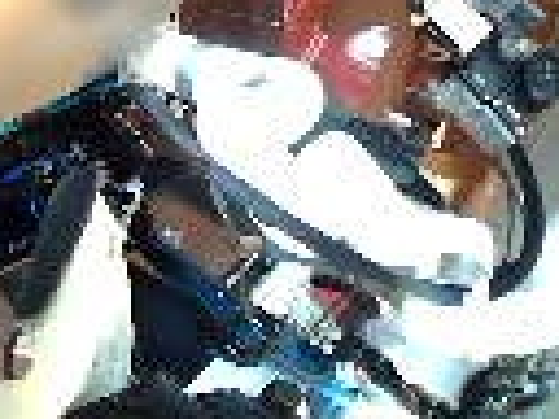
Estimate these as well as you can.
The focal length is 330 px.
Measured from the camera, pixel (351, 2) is 264.4 cm away.
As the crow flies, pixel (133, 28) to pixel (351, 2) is 292.6 cm.
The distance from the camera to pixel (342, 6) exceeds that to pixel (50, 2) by 228.1 cm.
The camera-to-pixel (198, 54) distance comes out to 40.4 cm.
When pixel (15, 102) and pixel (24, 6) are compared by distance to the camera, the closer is pixel (24, 6).
